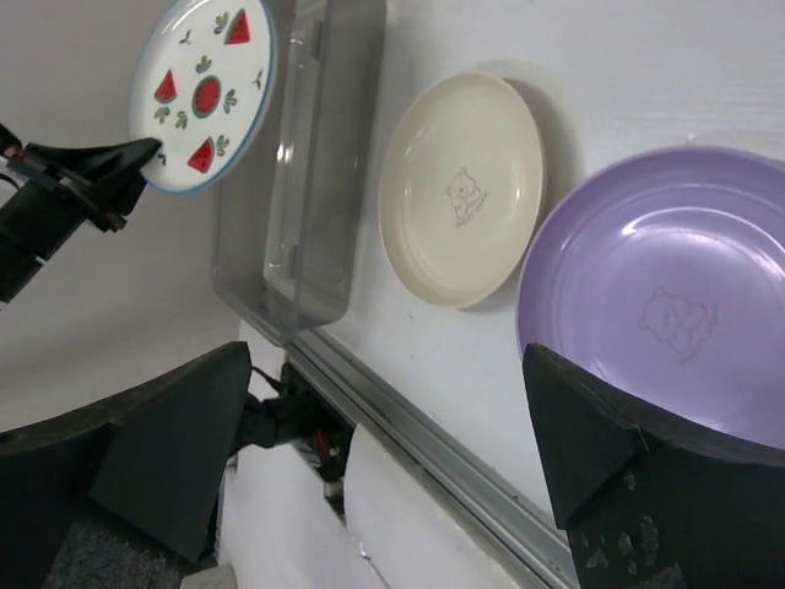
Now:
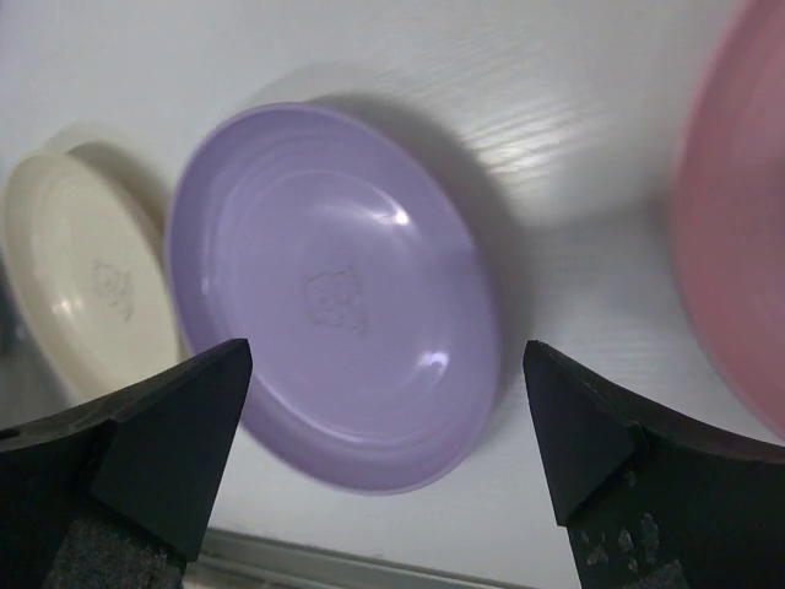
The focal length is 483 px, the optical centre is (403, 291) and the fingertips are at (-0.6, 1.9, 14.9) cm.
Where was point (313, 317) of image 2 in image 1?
[645, 322]
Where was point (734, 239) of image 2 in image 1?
out of view
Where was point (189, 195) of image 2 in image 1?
[598, 184]
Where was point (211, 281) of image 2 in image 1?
[571, 243]
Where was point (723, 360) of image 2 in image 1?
out of view
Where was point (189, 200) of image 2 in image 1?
[595, 187]
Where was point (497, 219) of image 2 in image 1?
out of view
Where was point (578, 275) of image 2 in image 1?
out of view
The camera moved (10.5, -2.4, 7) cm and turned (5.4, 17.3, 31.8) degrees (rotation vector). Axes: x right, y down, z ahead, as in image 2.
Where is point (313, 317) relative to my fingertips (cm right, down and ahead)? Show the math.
In image 1: (645, 322)
Lens distortion: small
Corrected for the turn = (645, 322) rotated by (-5.4, -17.3, -31.8) degrees = (483, 278)
Parallax in x = 483 - 313 = 170 px
Pixels from centre = 483 - 403 = 80 px
Depth = (focal length * move right - pixels from centre * move ahead) / parallax = (483 * 10.5 - 80 * 7) / 170 = (5071.5 - 560) / 170 = 4511.5 / 170 = 26.5 cm
Right of the camera = (x - centre x) * depth / focal length = (313 - 403) * 26.5 / 483 = -4.9 cm
Down from the camera = (y - centre y) * depth / focal length = (317 - 291) * 26.5 / 483 = 1.4 cm
From the fingertips = (right, down, depth) - fingertips = (-4.9, 1.4, 26.5) - (-0.6, 1.9, 14.9) = (-4.3, -0.5, 11.6) cm
Would closing now pinch that exact spot? no
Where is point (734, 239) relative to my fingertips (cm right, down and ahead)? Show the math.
In image 1: out of view, so can't triangulate
Depth ≈ 15.5 cm
Right of the camera ≈ 10.8 cm
Down from the camera ≈ -1.7 cm
From the fingertips = (right, down, depth) - fingertips = (10.8, -1.7, 15.5) - (-0.6, 1.9, 14.9) = (11.4, -3.6, 0.6) cm
Would closing now pinch that exact spot? no
